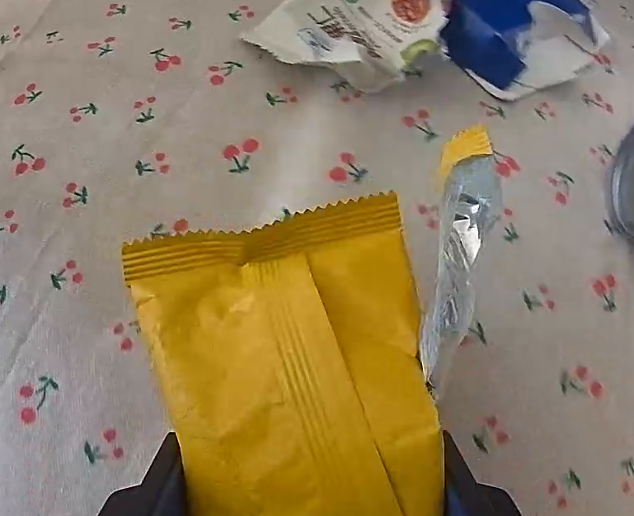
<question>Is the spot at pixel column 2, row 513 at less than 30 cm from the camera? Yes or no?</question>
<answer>Yes.</answer>
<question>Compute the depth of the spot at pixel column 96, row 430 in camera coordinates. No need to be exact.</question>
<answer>14 cm.</answer>
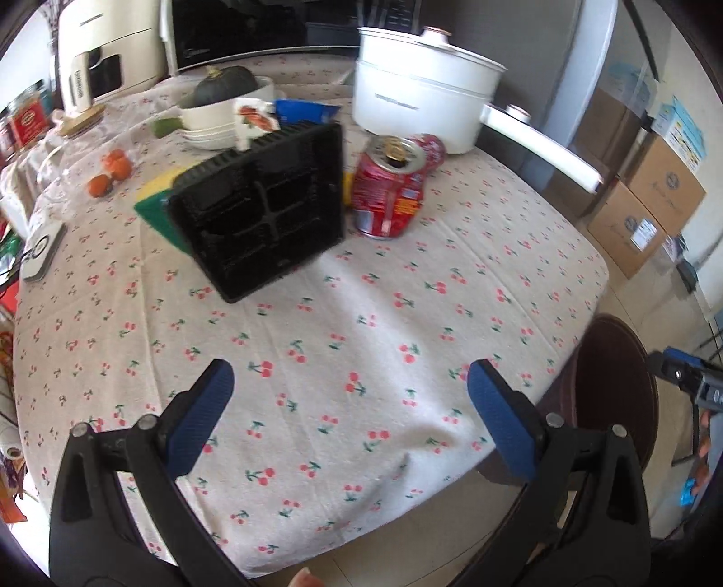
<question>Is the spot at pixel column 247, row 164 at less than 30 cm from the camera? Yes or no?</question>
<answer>Yes.</answer>
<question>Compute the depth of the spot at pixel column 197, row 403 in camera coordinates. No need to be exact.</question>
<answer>7 cm.</answer>
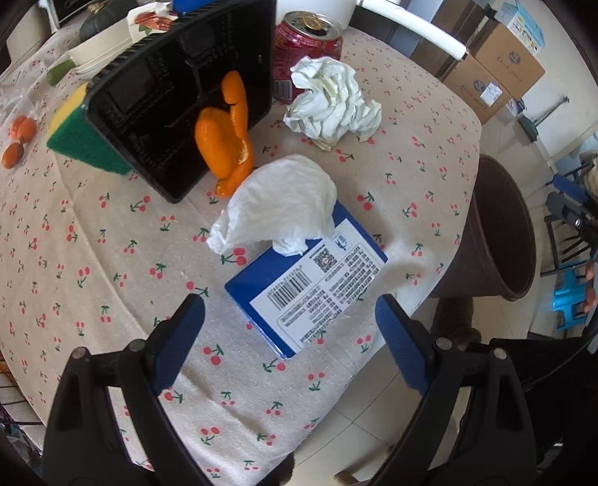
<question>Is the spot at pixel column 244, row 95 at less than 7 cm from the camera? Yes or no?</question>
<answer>No.</answer>
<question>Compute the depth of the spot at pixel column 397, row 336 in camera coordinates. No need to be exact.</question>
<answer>8 cm.</answer>
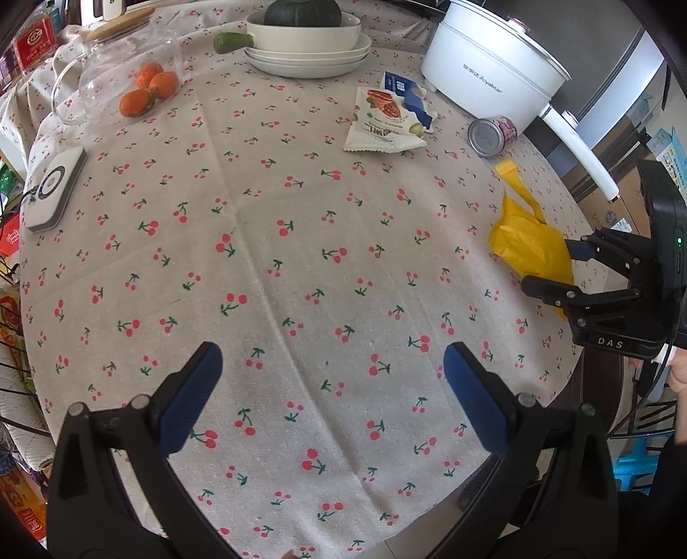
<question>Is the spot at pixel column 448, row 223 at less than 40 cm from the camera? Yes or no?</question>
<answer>Yes.</answer>
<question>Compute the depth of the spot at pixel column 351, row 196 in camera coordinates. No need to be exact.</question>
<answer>21 cm.</answer>
